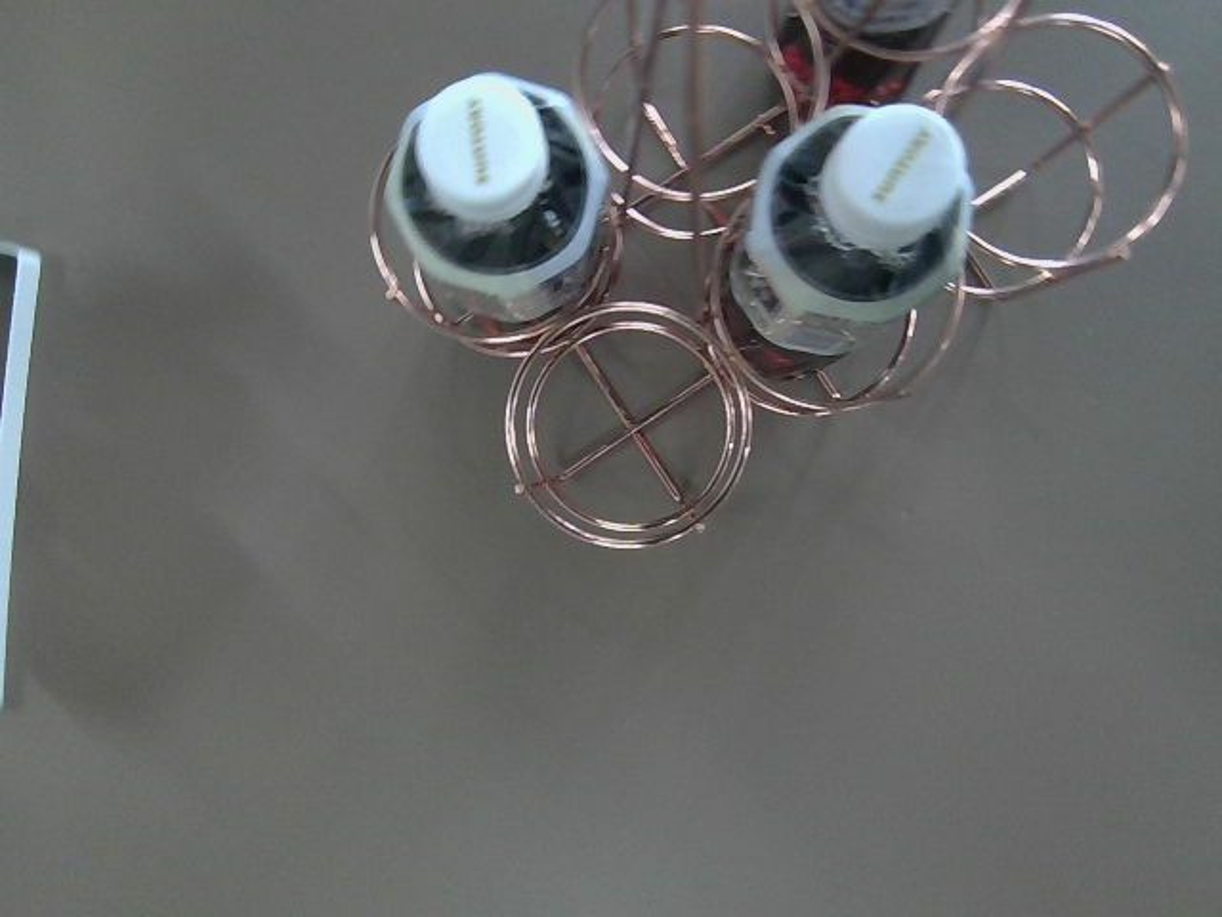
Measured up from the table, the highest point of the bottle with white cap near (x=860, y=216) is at one hundred seventy-three millimetres.
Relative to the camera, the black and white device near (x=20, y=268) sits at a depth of four hundred sixteen millimetres.
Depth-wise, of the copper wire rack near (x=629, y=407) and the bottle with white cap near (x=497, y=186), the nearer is the bottle with white cap.
